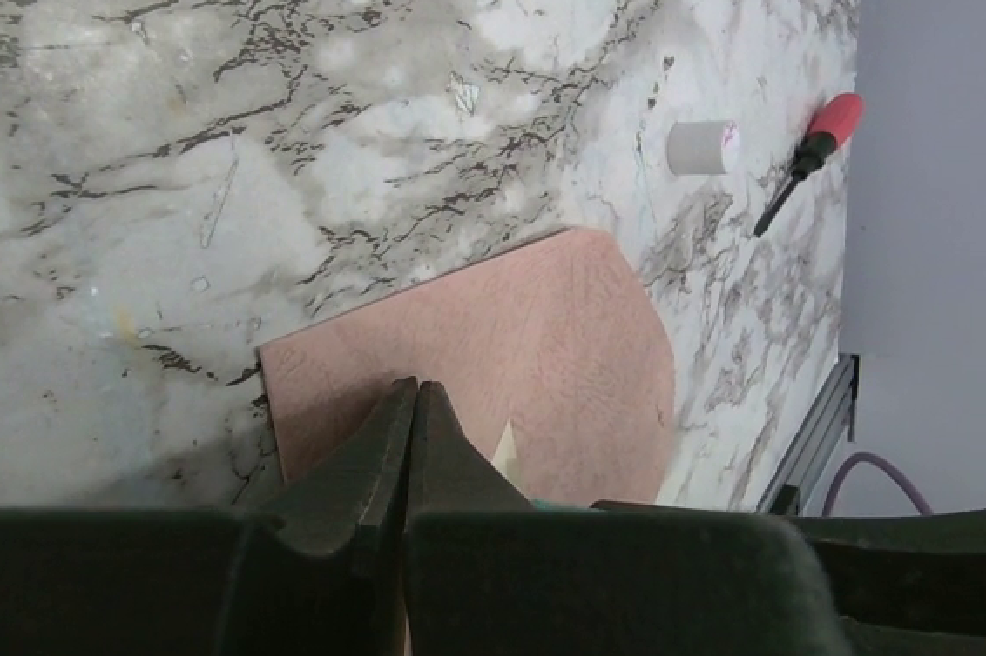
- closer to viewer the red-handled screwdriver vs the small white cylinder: small white cylinder
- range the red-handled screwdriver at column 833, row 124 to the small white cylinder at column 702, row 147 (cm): 23
